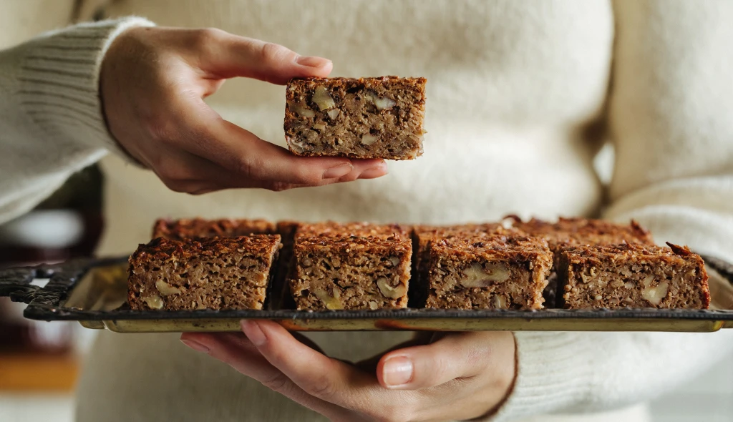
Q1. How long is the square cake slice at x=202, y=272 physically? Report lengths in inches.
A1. 2.7 inches

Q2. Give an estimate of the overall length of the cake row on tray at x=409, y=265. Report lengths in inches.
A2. 10.5 inches

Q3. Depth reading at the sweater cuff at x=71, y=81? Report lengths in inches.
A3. 19.3 inches

